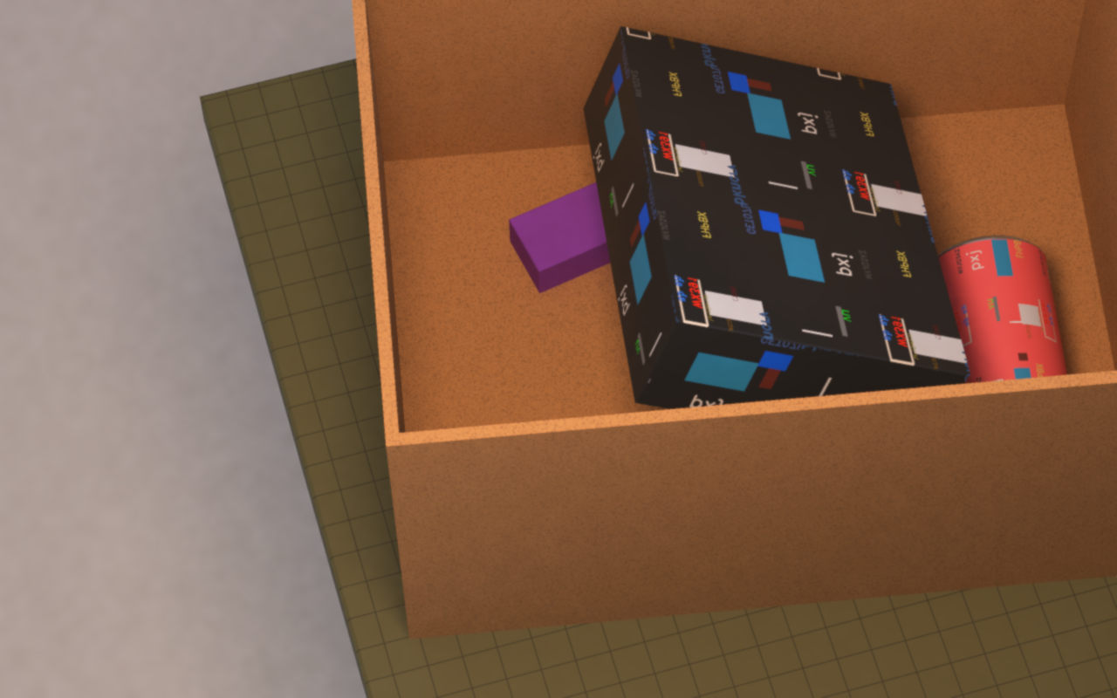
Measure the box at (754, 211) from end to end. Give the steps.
True size: about 17.1 cm
Opposite edges: (605, 237), (917, 183)
Size in pixels = sqrt((917 - 605)^2 + (237 - 183)^2) = 317 px
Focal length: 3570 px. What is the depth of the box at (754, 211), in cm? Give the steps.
Depth = focal length * true size / size in pixels = 3570 * 17.1 / 317 = 192.6 cm
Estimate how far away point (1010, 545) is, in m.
1.840
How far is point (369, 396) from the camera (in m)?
1.943
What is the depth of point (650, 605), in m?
1.863
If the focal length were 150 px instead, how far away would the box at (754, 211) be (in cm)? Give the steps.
Depth = focal length * true size / size in pixels = 150 * 17.1 / 317 = 8.1 cm
